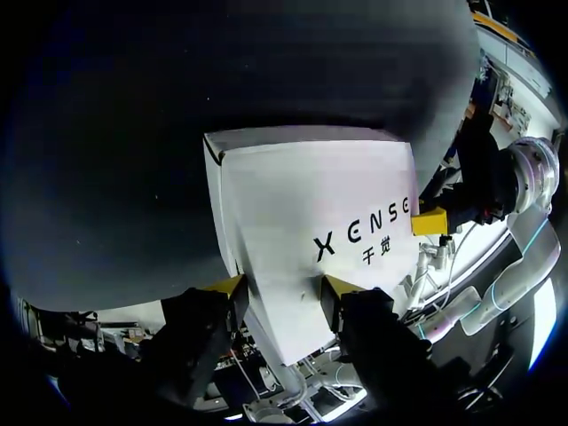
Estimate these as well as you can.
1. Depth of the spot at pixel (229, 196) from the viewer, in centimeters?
~8.3 centimeters
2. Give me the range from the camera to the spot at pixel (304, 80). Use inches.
~4.4 inches
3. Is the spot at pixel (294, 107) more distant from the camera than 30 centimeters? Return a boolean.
False
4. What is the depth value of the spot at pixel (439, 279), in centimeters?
~242.4 centimeters
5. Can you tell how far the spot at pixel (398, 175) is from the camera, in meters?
~0.146 meters
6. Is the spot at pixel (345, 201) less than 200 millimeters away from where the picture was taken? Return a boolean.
True
